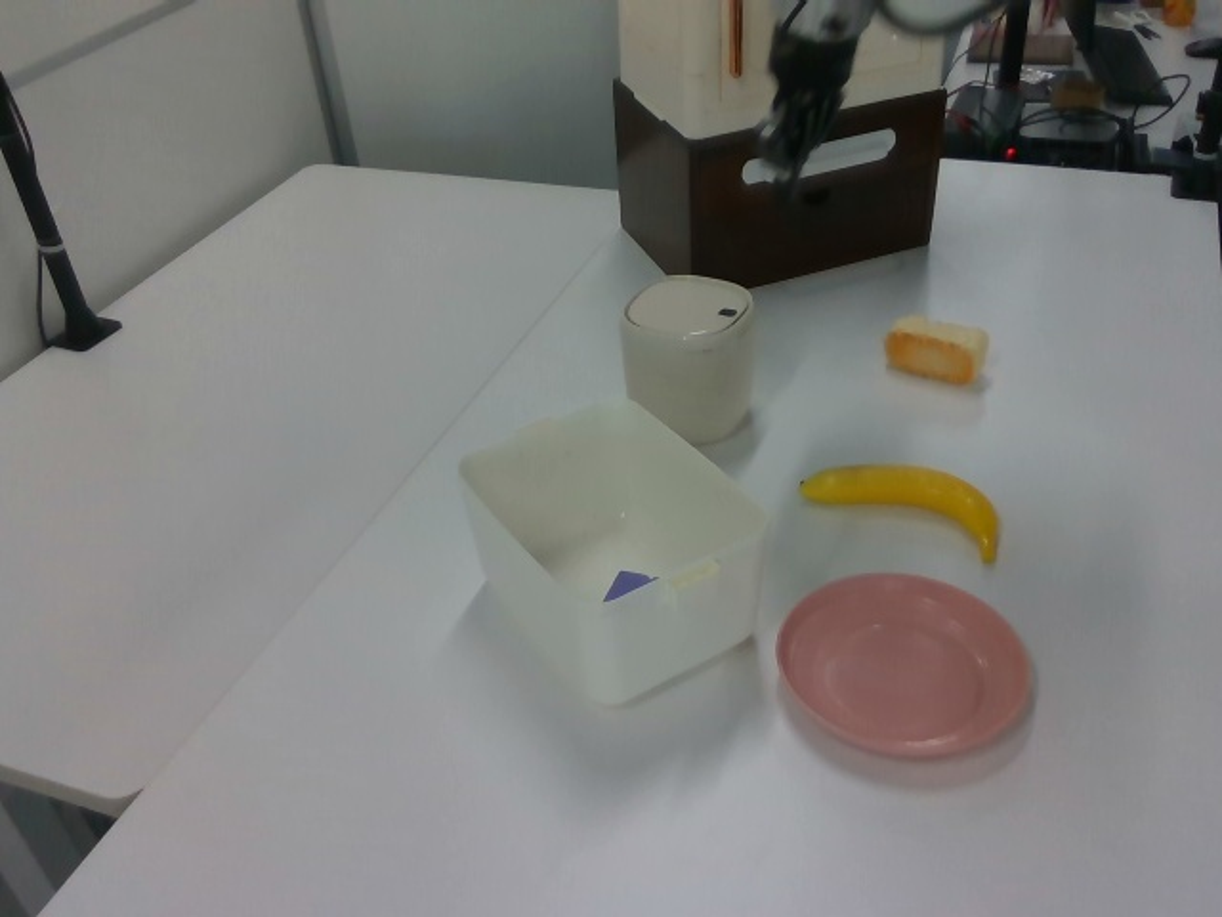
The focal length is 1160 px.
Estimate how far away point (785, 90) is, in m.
1.026
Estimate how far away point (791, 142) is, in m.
1.080
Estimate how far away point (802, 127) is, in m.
1.060
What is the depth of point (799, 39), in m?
1.009
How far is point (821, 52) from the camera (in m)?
0.991
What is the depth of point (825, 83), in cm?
101.3
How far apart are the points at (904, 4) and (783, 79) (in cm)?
18.6
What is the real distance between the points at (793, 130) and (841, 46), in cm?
9.0
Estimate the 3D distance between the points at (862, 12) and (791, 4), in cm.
5.9
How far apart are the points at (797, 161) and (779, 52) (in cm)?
11.4
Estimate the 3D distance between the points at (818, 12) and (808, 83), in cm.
6.7
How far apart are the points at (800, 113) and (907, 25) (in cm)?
19.0
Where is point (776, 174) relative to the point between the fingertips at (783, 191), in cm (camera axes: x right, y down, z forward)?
-1.1, -1.1, -2.5
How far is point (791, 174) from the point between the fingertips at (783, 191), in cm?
2.9
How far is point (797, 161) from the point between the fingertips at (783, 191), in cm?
4.9
